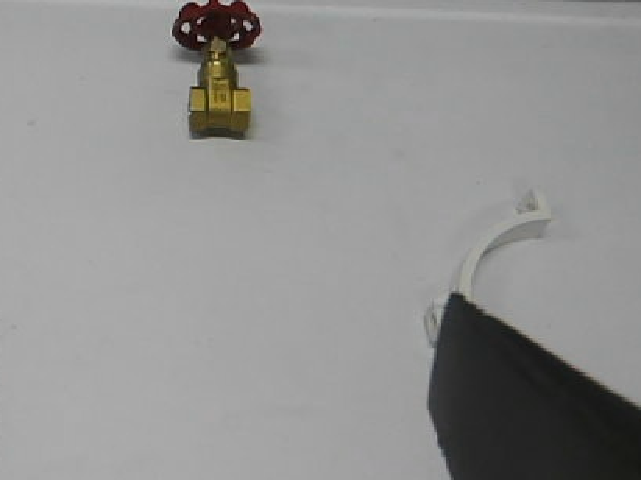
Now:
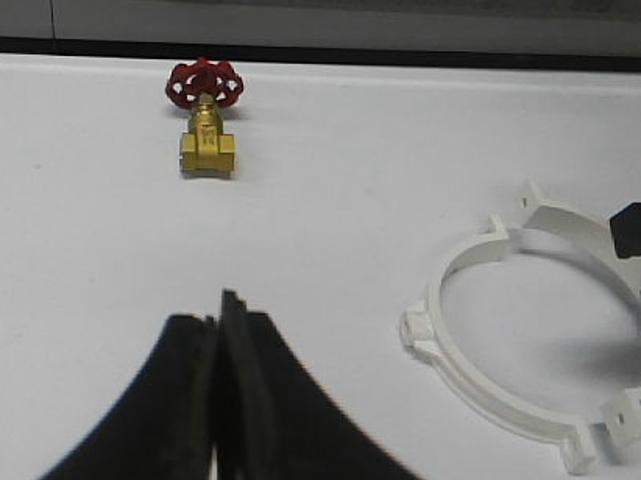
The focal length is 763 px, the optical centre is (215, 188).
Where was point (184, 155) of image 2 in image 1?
[193, 112]
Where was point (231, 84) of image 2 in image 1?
[247, 25]
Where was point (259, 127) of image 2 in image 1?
[279, 71]
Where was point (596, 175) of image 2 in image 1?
out of view
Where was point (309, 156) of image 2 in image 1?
[333, 108]
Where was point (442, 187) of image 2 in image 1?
[480, 147]
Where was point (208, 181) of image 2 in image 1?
[219, 141]
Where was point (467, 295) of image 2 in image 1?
[501, 280]
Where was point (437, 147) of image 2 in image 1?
[477, 96]
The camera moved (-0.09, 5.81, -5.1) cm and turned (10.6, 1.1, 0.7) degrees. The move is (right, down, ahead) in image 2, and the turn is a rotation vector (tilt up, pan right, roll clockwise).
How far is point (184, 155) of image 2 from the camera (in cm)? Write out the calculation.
In image 1: (193, 112)
Lens distortion: small
Corrected for the turn = (193, 112) rotated by (-10.6, -1.1, -0.7) degrees = (178, 254)
Disparity in y = 254 - 155 = 99 px
Pixels from centre = 254 - 188 = 66 px
Depth = (focal length · move down - pixels from centre · move ahead) / disparity = (763 · 5.81 - 66 · (-5.1)) / 99 = (4433.03 - (-336.6)) / 99 = 4769.63 / 99 = 48.2 cm
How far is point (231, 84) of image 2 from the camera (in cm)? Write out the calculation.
In image 1: (247, 25)
Lens distortion: small
Corrected for the turn = (247, 25) rotated by (-10.6, -1.1, -0.7) degrees = (231, 168)
Disparity in y = 168 - 84 = 84 px
Pixels from centre = 168 - 188 = -20 px
Depth = (focal length · move down - pixels from centre · move ahead) / disparity = (763 · 5.81 - (-20) · (-5.1)) / 84 = (4433.03 - 102) / 84 = 4331.03 / 84 = 51.6 cm
